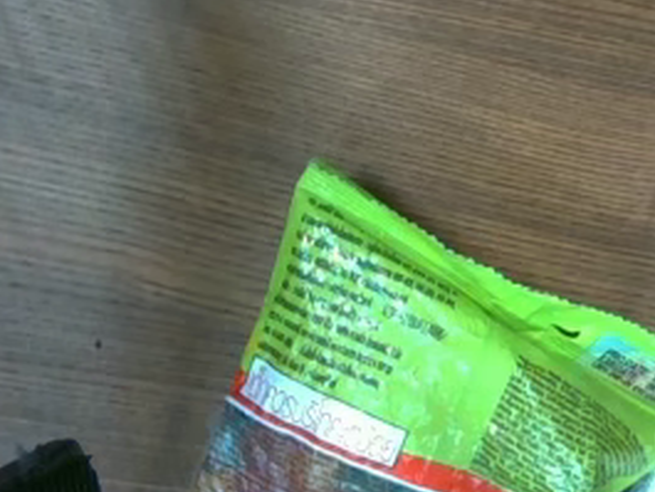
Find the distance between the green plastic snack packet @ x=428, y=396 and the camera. Its depth is about 224 millimetres.
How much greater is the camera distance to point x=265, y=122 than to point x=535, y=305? It's 40 millimetres deeper.
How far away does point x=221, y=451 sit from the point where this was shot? Maybe 252 millimetres.
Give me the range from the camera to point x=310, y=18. Looks like 262 millimetres.
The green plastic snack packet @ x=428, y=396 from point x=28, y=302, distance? Estimated: 128 millimetres.
